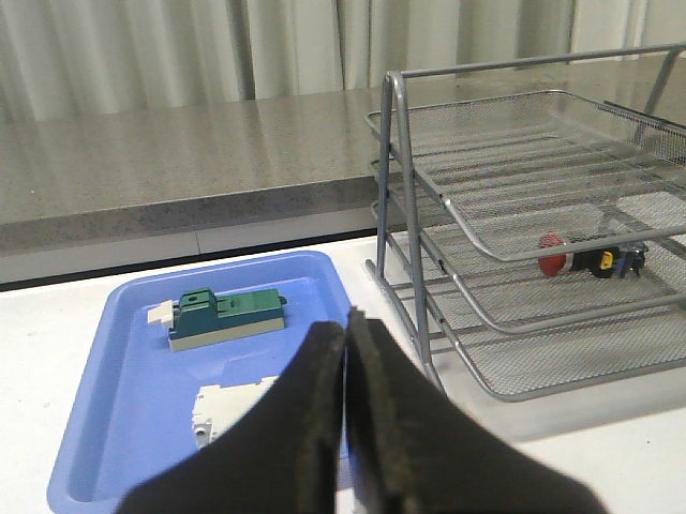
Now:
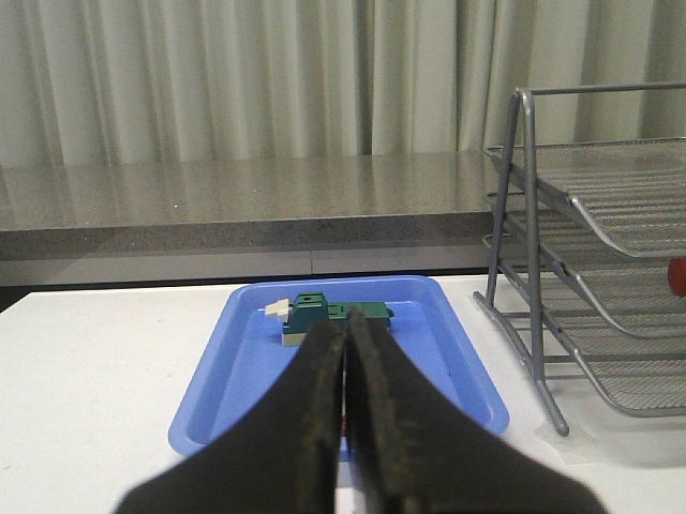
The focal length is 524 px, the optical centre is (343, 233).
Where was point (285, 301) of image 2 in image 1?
[169, 303]
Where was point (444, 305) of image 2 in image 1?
[336, 285]
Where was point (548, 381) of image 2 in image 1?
[434, 359]
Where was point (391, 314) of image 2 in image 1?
[284, 301]
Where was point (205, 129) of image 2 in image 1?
[60, 79]
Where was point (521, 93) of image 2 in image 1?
[392, 77]
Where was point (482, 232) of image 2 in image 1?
[371, 196]
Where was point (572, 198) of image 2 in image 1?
[445, 200]
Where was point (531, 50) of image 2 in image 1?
out of view
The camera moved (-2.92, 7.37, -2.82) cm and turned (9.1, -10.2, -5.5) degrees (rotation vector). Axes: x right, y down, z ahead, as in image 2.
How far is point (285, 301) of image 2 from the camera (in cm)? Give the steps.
Same point in image 1: (169, 303)
Lens distortion: small
Without the rotation = (169, 303) rotated by (-9.1, 10.2, 5.5) degrees = (254, 373)
Disparity in y = 373 - 301 = 72 px
Pixels from centre = 373 - 233 = 140 px
Depth = (focal length * move down - pixels from centre * move ahead) / disparity = (524 * 7.37 - 140 * (-2.82)) / 72 = (3861.88 - (-394.8)) / 72 = 4256.68 / 72 = 59.1 cm
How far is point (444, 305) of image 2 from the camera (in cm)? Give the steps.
Same point in image 1: (336, 285)
Lens distortion: small
Without the rotation = (336, 285) rotated by (-9.1, 10.2, 5.5) degrees = (422, 376)
Disparity in y = 376 - 305 = 71 px
Pixels from centre = 376 - 233 = 143 px
Depth = (focal length * move down - pixels from centre * move ahead) / disparity = (524 * 7.37 - 143 * (-2.82)) / 71 = (3861.88 - (-403.26)) / 71 = 4265.14 / 71 = 60.1 cm
